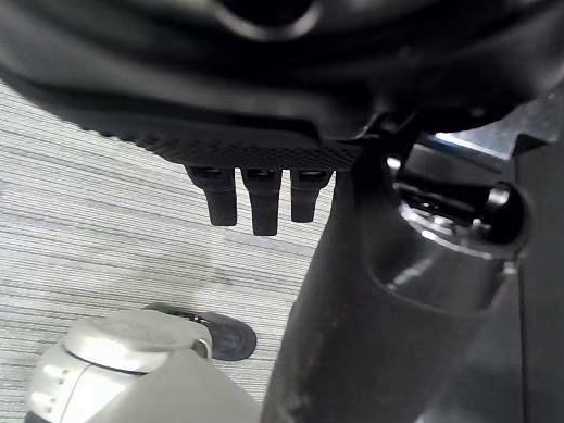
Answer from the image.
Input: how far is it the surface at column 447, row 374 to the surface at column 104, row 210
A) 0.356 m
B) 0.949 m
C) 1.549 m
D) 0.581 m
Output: D) 0.581 m
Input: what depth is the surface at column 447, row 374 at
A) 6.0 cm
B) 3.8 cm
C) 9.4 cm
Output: A) 6.0 cm
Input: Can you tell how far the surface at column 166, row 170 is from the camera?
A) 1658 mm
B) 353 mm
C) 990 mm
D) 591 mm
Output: D) 591 mm
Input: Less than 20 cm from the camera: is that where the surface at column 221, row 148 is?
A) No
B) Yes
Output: B) Yes
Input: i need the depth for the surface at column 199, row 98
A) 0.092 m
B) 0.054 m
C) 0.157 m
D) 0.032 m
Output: B) 0.054 m
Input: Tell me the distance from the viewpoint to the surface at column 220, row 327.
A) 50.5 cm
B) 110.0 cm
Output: A) 50.5 cm
